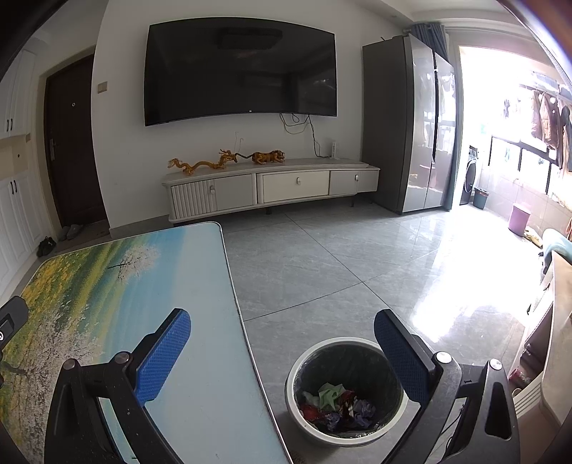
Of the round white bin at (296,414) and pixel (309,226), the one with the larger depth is pixel (309,226).
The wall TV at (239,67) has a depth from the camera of 1.18 meters.
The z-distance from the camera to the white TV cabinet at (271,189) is 1.54 meters.
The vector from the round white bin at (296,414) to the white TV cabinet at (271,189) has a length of 1.44 meters.
